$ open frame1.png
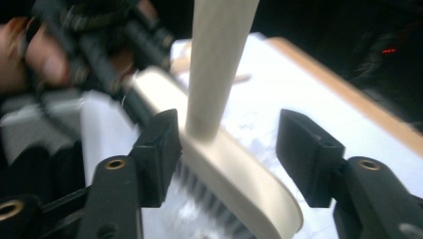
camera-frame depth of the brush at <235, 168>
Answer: Looks like 0.110 meters.
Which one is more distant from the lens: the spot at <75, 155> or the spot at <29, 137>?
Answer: The spot at <29, 137> is farther.
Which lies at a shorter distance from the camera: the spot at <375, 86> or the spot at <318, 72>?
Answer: The nearer one is the spot at <318, 72>.
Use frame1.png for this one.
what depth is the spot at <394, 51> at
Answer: Maybe 1.593 meters.
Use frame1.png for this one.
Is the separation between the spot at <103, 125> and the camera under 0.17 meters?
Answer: No
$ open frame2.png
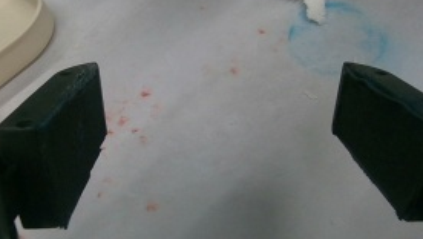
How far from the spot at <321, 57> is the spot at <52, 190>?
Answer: Best guess: 0.130 meters.
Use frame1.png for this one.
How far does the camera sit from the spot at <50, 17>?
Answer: About 0.153 meters.
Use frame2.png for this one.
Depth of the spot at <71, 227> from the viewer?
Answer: I'd say 0.136 meters.
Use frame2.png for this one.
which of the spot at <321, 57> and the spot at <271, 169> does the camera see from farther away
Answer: The spot at <321, 57> is further away.
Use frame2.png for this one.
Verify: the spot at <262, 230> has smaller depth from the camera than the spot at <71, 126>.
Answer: No
